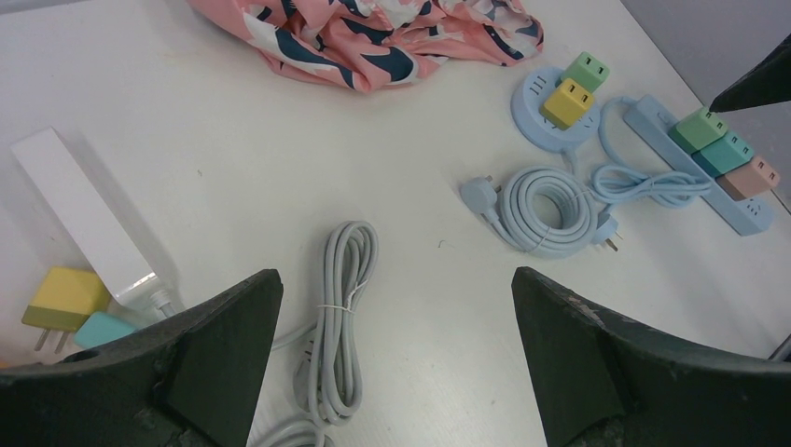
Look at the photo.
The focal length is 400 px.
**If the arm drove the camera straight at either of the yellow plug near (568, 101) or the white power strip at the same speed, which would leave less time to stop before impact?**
the white power strip

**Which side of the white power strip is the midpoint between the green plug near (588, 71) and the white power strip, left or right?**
right

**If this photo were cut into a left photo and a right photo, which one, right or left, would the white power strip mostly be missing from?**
right

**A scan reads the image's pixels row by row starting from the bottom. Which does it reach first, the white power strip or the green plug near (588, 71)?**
the white power strip

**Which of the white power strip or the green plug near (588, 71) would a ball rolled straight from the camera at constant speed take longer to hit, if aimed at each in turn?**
the green plug

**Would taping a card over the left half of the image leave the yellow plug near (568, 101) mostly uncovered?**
yes

